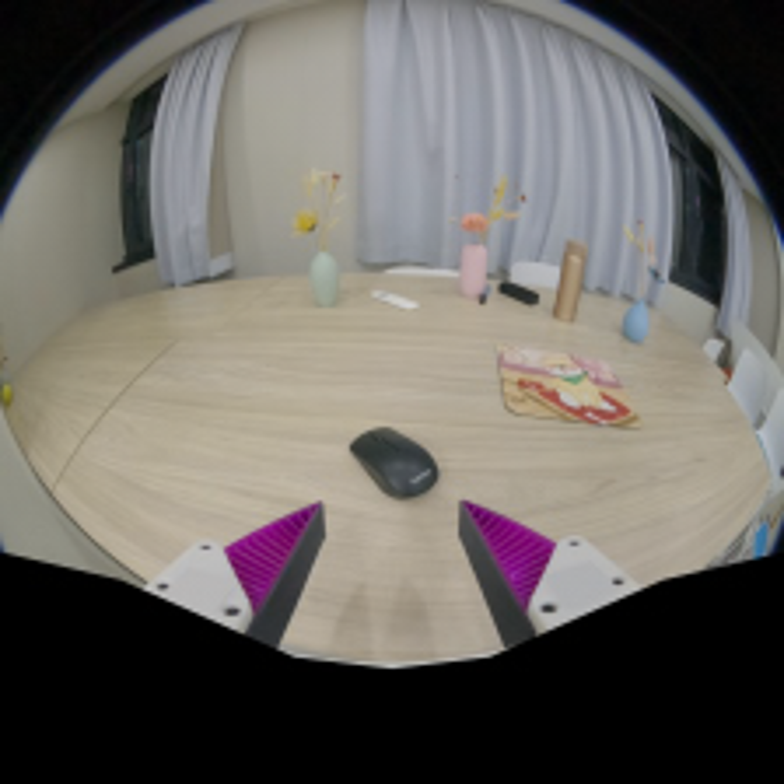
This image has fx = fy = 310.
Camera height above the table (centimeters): 26.9
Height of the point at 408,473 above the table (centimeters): 2.9
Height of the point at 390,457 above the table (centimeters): 3.0
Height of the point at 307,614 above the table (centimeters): 0.0
